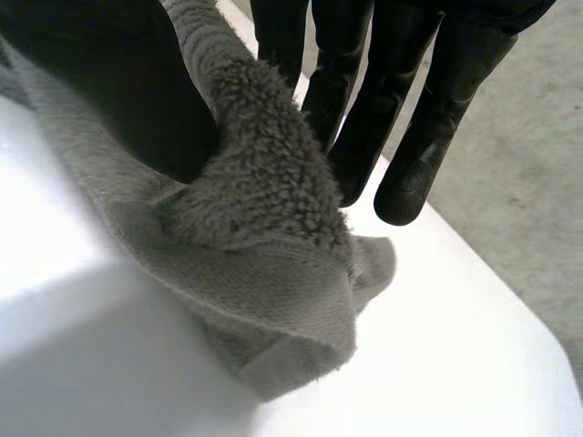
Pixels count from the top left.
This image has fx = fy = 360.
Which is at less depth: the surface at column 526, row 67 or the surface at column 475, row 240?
The surface at column 526, row 67 is closer.
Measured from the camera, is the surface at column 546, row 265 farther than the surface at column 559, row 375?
Yes
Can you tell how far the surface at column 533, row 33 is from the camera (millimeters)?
The surface at column 533, row 33 sits about 554 mm away.
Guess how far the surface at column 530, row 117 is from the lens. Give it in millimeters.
The depth is 577 mm.
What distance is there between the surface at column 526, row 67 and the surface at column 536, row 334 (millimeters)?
Around 421 mm.
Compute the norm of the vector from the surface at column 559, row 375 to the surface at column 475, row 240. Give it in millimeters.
My estimate is 240 mm.
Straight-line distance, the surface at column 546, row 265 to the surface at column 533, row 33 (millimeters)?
I get 378 mm.
